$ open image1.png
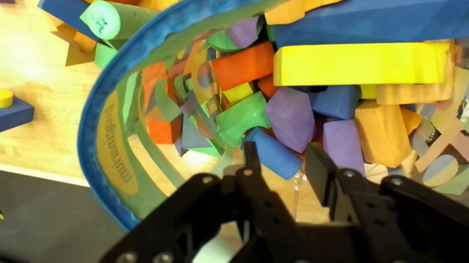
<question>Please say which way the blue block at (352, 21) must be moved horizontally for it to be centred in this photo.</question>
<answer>left</answer>
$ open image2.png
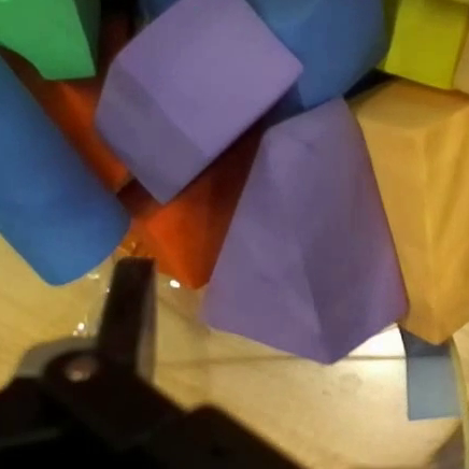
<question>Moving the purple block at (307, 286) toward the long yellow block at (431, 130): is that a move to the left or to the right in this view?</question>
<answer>right</answer>
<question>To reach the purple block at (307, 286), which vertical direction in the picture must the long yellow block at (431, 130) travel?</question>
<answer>down</answer>
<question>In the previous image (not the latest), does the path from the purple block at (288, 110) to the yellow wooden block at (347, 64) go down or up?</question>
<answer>up</answer>
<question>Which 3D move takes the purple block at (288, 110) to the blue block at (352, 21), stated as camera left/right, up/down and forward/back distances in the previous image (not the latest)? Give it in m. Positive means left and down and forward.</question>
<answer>(-0.051, -0.081, -0.043)</answer>
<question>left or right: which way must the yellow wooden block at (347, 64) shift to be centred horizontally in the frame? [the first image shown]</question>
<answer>left</answer>
